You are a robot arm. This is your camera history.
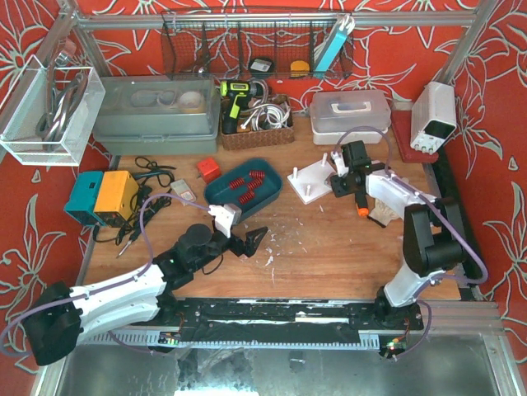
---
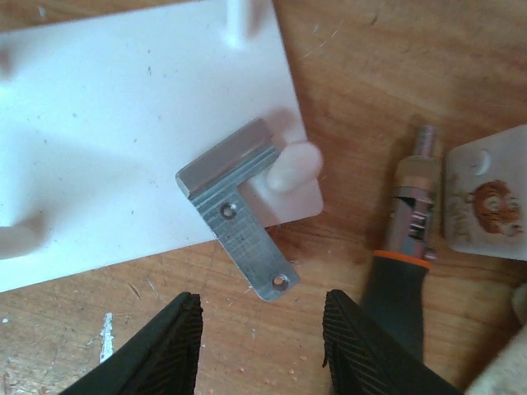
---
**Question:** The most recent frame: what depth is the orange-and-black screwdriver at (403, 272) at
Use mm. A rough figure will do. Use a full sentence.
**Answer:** The orange-and-black screwdriver at (403, 272) sits 149 mm from the camera.

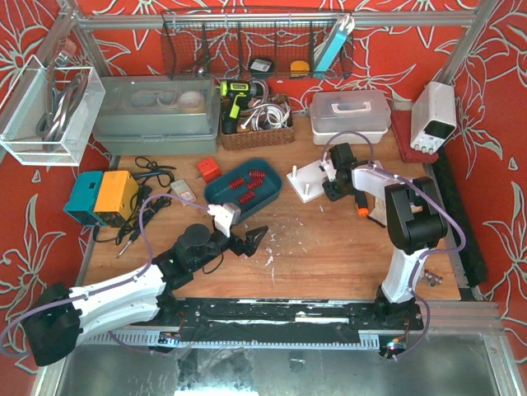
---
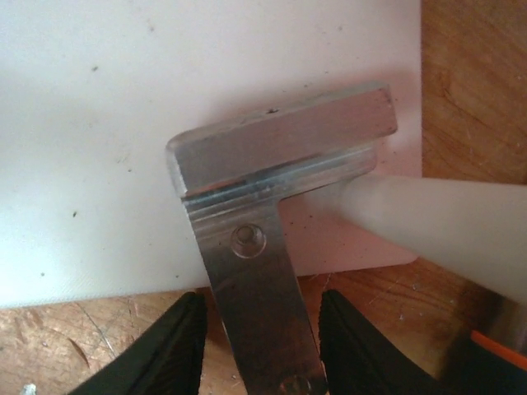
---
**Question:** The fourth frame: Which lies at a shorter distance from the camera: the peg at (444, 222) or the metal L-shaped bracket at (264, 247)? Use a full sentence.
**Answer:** Depth-wise, of the peg at (444, 222) and the metal L-shaped bracket at (264, 247), the nearer is the peg.

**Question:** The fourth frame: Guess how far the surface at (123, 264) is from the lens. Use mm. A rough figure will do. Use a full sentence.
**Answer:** The range from the camera to the surface at (123, 264) is 88 mm.

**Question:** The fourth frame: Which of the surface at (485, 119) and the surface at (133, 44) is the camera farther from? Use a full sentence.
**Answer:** Looking at the surface at (485, 119) and the surface at (133, 44), the one further back is the surface at (485, 119).

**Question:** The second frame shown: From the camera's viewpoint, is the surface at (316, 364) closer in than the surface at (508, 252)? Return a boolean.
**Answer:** false

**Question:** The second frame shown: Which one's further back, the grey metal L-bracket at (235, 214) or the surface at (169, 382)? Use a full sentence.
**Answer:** Seen from the camera, of the grey metal L-bracket at (235, 214) and the surface at (169, 382) the further one is the grey metal L-bracket at (235, 214).

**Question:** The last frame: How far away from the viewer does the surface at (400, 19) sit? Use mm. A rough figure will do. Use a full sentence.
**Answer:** The distance between the lens and the surface at (400, 19) is 90 mm.

